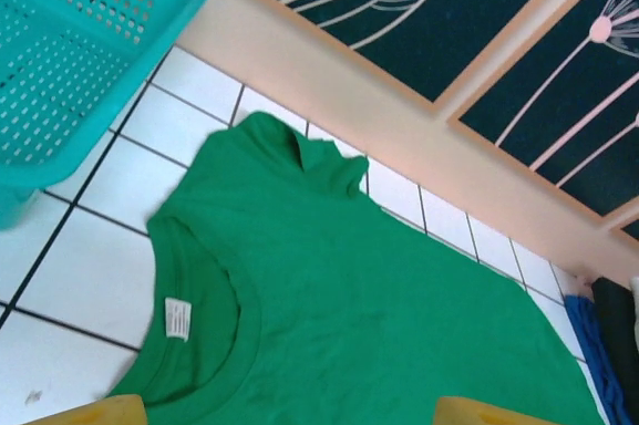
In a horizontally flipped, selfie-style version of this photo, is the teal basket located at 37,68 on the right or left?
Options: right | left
right

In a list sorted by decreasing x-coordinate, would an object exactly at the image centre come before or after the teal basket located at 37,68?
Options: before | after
before

